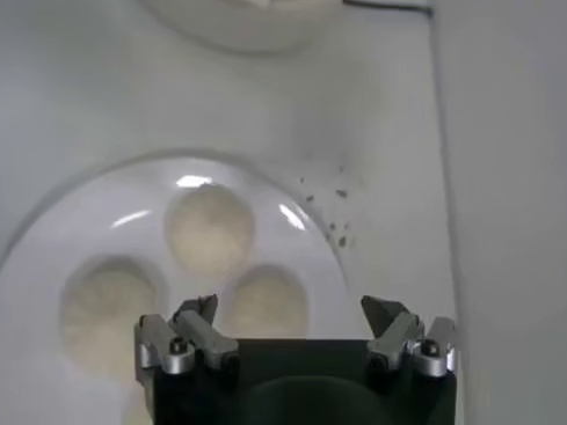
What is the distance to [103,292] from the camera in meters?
0.326

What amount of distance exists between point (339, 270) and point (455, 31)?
14.08 inches

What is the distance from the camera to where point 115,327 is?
0.326 metres

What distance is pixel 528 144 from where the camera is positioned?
392 millimetres

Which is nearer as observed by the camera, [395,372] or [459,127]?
[395,372]

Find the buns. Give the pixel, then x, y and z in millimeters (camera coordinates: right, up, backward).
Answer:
(209, 229), at (-72, -17, -365)

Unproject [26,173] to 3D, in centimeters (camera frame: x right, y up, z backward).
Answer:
(-22.7, 3.5, -32.6)

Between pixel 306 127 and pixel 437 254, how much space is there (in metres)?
0.215

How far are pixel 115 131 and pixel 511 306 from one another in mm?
438

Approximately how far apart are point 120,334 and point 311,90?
32.1 cm

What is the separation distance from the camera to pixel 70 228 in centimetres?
31.8

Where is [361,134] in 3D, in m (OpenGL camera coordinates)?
(0.091, 0.091, -0.448)

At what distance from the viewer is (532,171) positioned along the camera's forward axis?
0.385m

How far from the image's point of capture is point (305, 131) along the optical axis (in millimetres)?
424

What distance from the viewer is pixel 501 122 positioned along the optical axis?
1.393 ft

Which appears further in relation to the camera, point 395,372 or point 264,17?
point 264,17

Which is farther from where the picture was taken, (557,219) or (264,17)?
(264,17)

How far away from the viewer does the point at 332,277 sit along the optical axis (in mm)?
394
